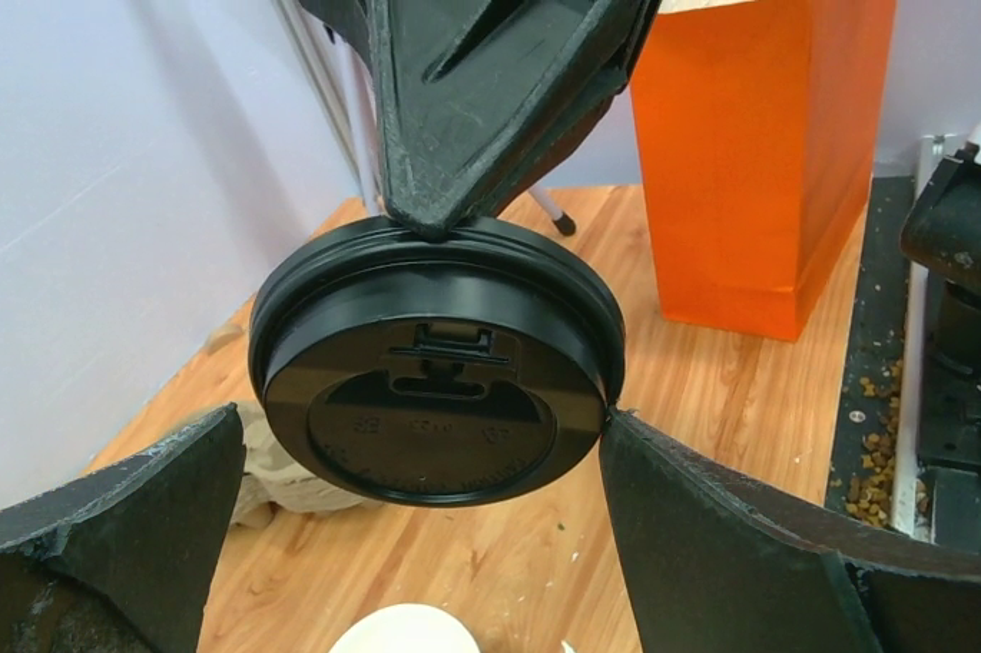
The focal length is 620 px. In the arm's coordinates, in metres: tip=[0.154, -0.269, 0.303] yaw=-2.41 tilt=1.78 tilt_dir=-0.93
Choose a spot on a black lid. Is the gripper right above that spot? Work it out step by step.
Black lid: at (436, 350)
Spot straight below the gripper: (422, 422)
Offset right in the image: about 0.013 m
Offset up in the image: about -0.009 m (as if seen from straight overhead; perspective puts the point's pixel above the landing spot)
Image right, in the arm's axes = (cos(yaw), sin(yaw)) = (cos(-2.41), sin(-2.41)) = (-0.744, -0.668)
Image up, in the arm's axes = (-sin(yaw), cos(yaw)) = (0.668, -0.744)
Move = offset right * image right + offset up * image up = 0.013 * (-0.744, -0.668) + (-0.009) * (0.668, -0.744) = (-0.016, -0.002) m
Goal = tip + move = (0.154, -0.269) + (-0.016, -0.002) = (0.138, -0.271) m
Length of the move = sqrt((-0.016)^2 + (-0.002)^2) = 0.016 m
Lined up (within 0.02 m)? 0.016 < 0.02, so yes
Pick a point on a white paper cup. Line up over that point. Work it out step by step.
White paper cup: at (406, 647)
Spot straight below the gripper: (422, 422)
Offset right in the image: about -0.086 m
Offset up in the image: about 0.051 m (as if seen from straight overhead; perspective puts the point's pixel below the landing spot)
Image right, in the arm's axes = (cos(yaw), sin(yaw)) = (cos(-2.41), sin(-2.41)) = (-0.744, -0.668)
Image up, in the arm's axes = (-sin(yaw), cos(yaw)) = (0.668, -0.744)
Move = offset right * image right + offset up * image up = -0.086 * (-0.744, -0.668) + 0.051 * (0.668, -0.744) = (0.098, 0.020) m
Goal = tip + move = (0.154, -0.269) + (0.098, 0.020) = (0.252, -0.249) m
Length of the move = sqrt(0.098^2 + 0.020^2) = 0.100 m
Already lined up (within 0.02 m)? 0.100 >= 0.02, so no
